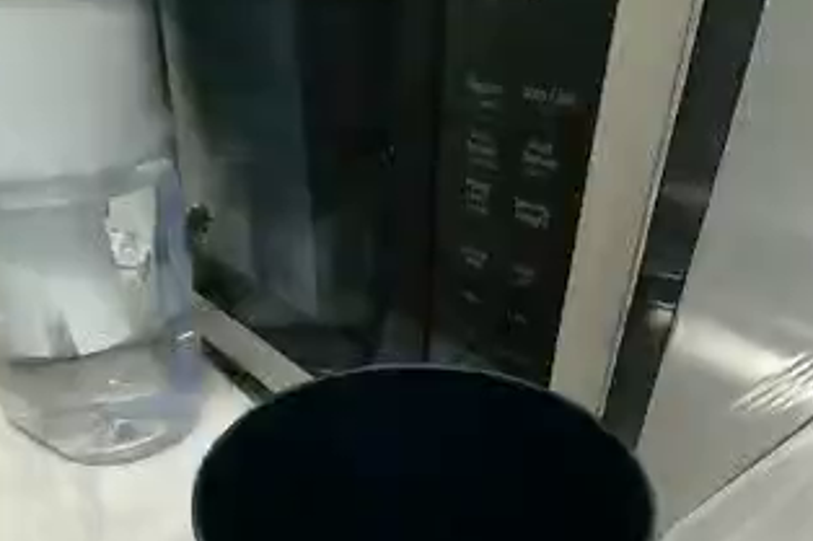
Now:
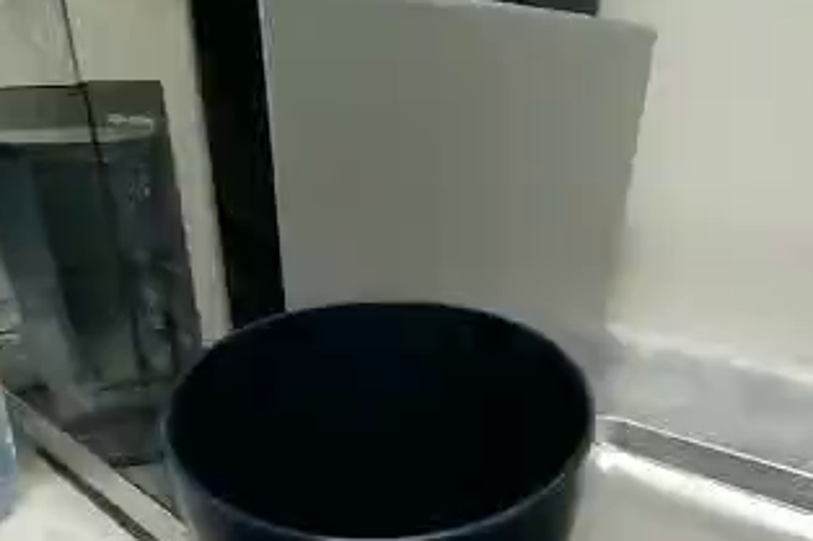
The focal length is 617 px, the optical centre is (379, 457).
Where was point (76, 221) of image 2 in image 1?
[361, 41]
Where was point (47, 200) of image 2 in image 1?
[312, 17]
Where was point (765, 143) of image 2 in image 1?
out of view
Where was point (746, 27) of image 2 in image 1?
out of view
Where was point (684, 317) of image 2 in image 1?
out of view
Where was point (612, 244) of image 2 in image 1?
out of view
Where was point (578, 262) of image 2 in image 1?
out of view
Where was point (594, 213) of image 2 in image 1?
out of view
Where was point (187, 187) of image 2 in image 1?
out of view
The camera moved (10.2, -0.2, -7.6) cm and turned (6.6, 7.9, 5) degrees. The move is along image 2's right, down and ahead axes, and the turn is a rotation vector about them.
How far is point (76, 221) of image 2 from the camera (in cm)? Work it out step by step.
Same point in image 1: (361, 41)
Lens distortion: small
Corrected for the turn = (361, 41) rotated by (-6.6, -7.9, -5) degrees = (247, 138)
Disparity in x = 247 - 76 = 171 px
Pixels from centre = 247 - 379 = -132 px
Depth = (focal length · move right - pixels from centre · move ahead) / disparity = (617 · 10.2 - (-132) · (-7.6)) / 171 = (6293.4 - 1003.2) / 171 = 5290.2 / 171 = 30.9 cm
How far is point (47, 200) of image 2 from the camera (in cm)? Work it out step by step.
Same point in image 1: (312, 17)
Lens distortion: small
Corrected for the turn = (312, 17) rotated by (-6.6, -7.9, -5) degrees = (198, 117)
Disparity in x = 198 - 47 = 151 px
Pixels from centre = 198 - 379 = -181 px
Depth = (focal length · move right - pixels from centre · move ahead) / disparity = (617 · 10.2 - (-181) · (-7.6)) / 151 = (6293.4 - 1375.6) / 151 = 4917.8 / 151 = 32.6 cm
